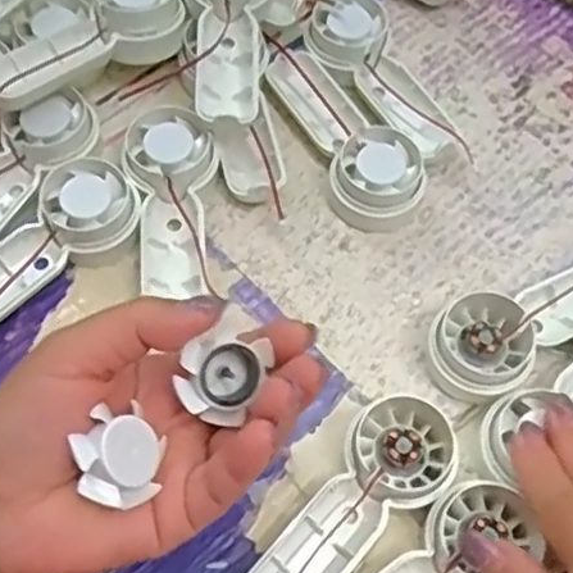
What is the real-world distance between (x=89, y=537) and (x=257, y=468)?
62 mm

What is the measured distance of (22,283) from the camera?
1.173 ft

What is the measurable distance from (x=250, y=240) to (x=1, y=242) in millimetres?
118

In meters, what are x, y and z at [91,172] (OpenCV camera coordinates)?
(-0.093, -0.054, 0.371)

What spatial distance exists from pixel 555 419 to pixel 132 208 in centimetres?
21.2

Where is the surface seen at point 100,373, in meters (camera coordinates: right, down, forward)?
(-0.064, 0.030, 0.265)

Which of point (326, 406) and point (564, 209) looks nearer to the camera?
point (326, 406)

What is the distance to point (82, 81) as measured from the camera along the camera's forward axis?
0.396 m

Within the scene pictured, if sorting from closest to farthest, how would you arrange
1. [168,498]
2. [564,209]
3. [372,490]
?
1. [168,498]
2. [372,490]
3. [564,209]

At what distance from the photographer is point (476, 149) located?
0.416 meters

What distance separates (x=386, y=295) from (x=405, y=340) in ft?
0.084

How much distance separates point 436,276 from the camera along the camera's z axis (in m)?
0.381

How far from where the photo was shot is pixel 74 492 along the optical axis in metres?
0.255

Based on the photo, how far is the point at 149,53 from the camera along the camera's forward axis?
1.317 feet

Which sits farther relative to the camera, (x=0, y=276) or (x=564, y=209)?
(x=564, y=209)

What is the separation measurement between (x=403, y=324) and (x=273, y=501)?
0.105 meters

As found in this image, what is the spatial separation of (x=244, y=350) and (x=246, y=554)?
0.099 m

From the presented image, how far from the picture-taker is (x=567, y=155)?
0.417 meters

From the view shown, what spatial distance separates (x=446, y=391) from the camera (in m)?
0.356

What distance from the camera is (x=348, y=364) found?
35.9 cm

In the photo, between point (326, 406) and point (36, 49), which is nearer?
point (326, 406)

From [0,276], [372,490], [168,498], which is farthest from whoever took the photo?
[0,276]

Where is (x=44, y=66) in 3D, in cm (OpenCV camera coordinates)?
(-11.8, -10.7, 38.0)
